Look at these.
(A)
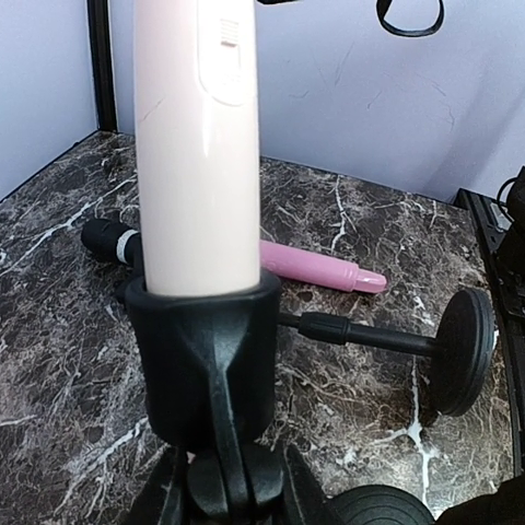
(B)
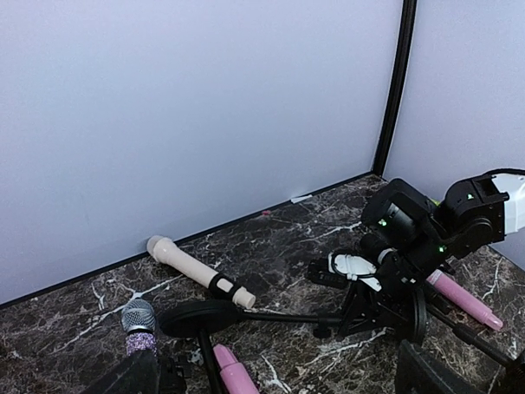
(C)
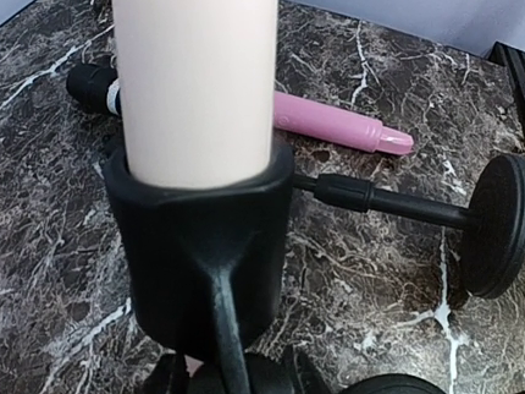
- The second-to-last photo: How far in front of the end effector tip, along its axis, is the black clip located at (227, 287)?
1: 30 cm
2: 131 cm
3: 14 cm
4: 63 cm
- 1: 30 cm
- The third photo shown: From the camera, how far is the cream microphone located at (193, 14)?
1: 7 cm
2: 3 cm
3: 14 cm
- 1: 7 cm
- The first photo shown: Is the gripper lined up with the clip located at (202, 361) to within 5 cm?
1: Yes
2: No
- 1: Yes
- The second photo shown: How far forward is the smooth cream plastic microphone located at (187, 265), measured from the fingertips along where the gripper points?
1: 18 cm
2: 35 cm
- 2: 35 cm
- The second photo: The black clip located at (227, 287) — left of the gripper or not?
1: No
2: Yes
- 2: Yes
